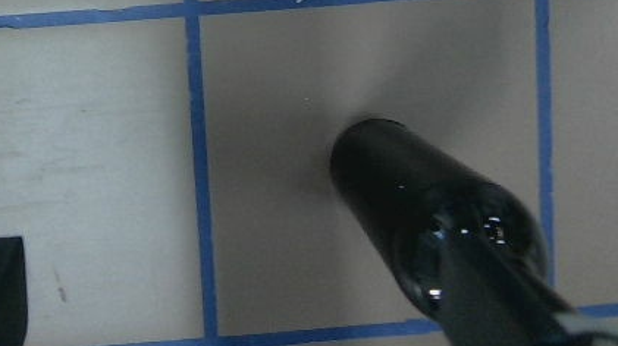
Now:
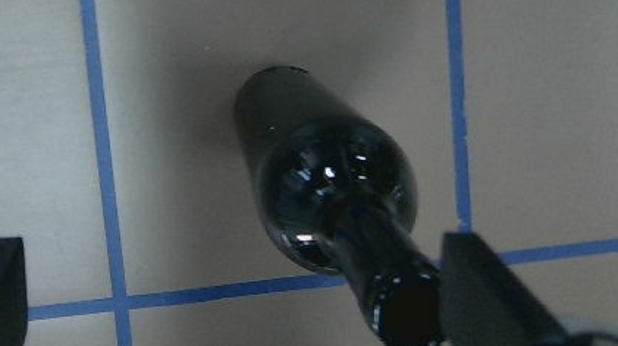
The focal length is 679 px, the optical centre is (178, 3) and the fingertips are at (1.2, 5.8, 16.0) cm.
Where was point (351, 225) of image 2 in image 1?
[494, 283]
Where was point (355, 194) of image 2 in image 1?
[494, 253]
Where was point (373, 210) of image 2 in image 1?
[516, 268]
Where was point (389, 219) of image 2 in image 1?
[534, 275]
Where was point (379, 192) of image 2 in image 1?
[517, 252]
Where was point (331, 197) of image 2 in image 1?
[468, 256]
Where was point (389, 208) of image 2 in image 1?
[530, 266]
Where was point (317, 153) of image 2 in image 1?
[451, 214]
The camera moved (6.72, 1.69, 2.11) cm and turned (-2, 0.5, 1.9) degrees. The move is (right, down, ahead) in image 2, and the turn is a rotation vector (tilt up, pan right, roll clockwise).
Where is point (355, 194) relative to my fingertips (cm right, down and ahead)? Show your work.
Same point in image 1: (494, 253)
Lens distortion: small
With the camera's turn undone = (494, 253) rotated by (2, -0.5, -1.9) degrees = (491, 215)
Disparity in x = 491 - 355 = 136 px
Pixels from centre = 491 - 178 = 313 px
Depth = (focal length · move right - pixels from centre · move ahead) / disparity = (679 · 6.72 - 313 · 2.11) / 136 = (4562.88 - 660.43) / 136 = 3902.45 / 136 = 28.7 cm
Right of the camera = (x - centre x) · depth / focal length = (355 - 178) · 28.7 / 679 = 7.5 cm
Down from the camera = (y - centre y) · depth / focal length = (194 - 3) · 28.7 / 679 = 8.1 cm
Offset = (right, down, depth) - fingertips = (7.5, 8.1, 28.7) - (1.2, 5.8, 16.0) = (6.3, 2.3, 12.7) cm
If I closed now, would that point be between the fingertips? no
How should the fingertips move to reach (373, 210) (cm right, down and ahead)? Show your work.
Same point in image 1: (516, 268)
Lens distortion: small
With the camera's turn undone = (516, 268) rotated by (2, -0.5, -1.9) degrees = (513, 229)
Disparity in x = 513 - 373 = 140 px
Pixels from centre = 513 - 178 = 335 px
Depth = (focal length · move right - pixels from centre · move ahead) / disparity = (679 · 6.72 - 335 · 2.11) / 140 = (4562.88 - 706.85) / 140 = 3856.03 / 140 = 27.5 cm
Right of the camera = (x - centre x) · depth / focal length = (373 - 178) · 27.5 / 679 = 7.9 cm
Down from the camera = (y - centre y) · depth / focal length = (210 - 3) · 27.5 / 679 = 8.4 cm
Offset = (right, down, depth) - fingertips = (7.9, 8.4, 27.5) - (1.2, 5.8, 16.0) = (6.7, 2.6, 11.5) cm
If I closed now, would that point be between the fingertips? no
